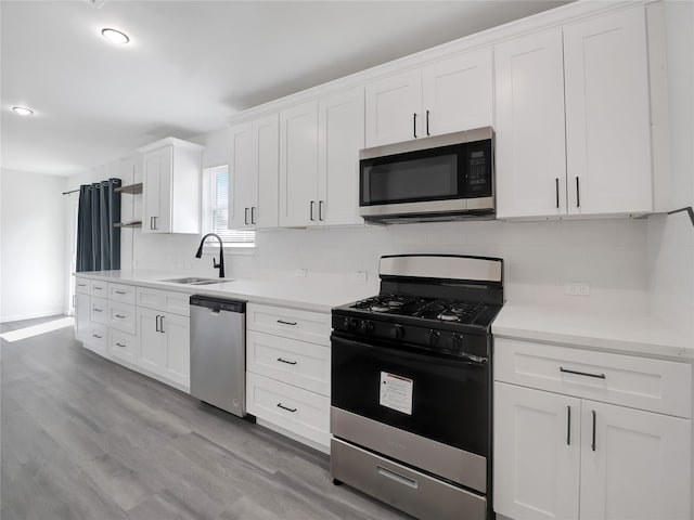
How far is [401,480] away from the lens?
1569mm

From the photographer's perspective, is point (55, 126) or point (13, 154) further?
point (13, 154)

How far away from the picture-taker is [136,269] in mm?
4742

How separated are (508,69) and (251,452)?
266 cm

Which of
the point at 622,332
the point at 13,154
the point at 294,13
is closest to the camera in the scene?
the point at 622,332

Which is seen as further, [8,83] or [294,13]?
[8,83]

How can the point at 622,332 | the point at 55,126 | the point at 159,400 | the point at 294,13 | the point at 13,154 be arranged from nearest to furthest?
the point at 622,332 → the point at 294,13 → the point at 159,400 → the point at 55,126 → the point at 13,154

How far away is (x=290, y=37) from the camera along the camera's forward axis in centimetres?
206

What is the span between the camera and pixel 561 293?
73.7 inches

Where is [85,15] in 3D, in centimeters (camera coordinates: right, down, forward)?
(-151, -141, 188)

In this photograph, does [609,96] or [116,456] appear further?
[116,456]

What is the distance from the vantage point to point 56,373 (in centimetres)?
331

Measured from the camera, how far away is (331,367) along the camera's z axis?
1.85 meters

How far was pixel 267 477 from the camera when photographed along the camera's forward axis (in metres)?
1.82

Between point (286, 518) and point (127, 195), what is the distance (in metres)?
5.08

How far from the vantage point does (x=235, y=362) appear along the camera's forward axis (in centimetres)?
233

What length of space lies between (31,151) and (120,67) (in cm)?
347

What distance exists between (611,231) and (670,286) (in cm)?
43

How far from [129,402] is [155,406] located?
264mm

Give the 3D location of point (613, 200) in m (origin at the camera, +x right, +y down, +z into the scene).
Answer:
(1.24, -0.27, 1.52)

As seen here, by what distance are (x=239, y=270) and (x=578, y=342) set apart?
2.99m

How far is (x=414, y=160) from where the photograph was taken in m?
1.94

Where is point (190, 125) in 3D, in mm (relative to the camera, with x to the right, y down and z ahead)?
(-1713, -1476, 3572)
